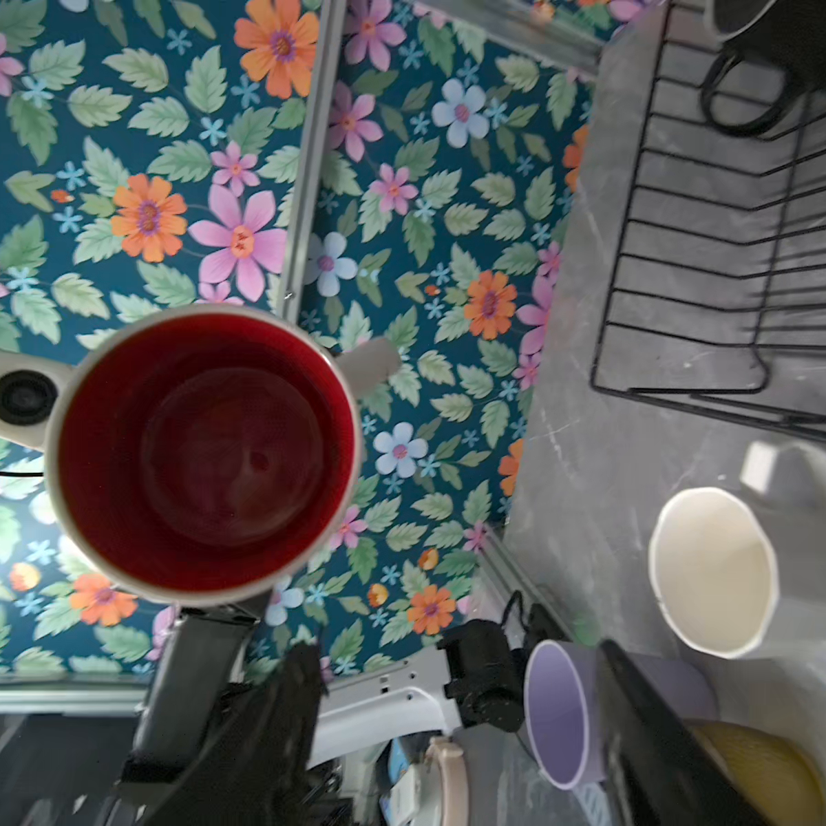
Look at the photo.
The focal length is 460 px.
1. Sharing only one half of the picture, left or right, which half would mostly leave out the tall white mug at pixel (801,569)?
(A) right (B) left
(B)
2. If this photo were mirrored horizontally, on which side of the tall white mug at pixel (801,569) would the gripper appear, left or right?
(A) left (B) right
(B)
